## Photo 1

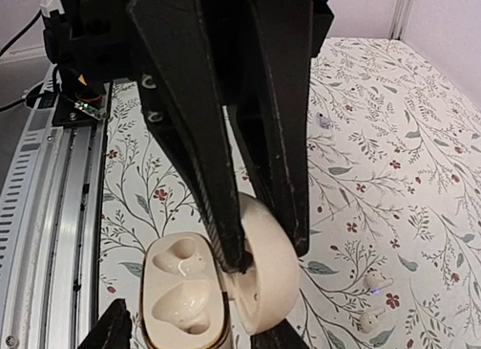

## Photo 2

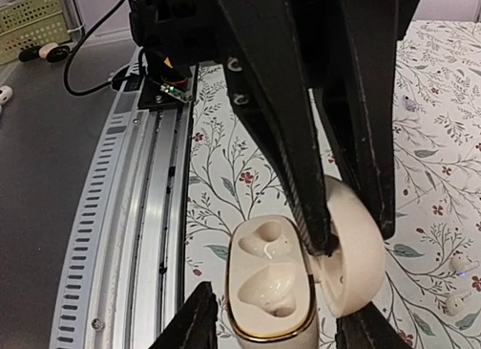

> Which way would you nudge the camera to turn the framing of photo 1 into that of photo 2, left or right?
Left.
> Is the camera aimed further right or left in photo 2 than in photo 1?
Left.
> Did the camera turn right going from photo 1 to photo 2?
No.
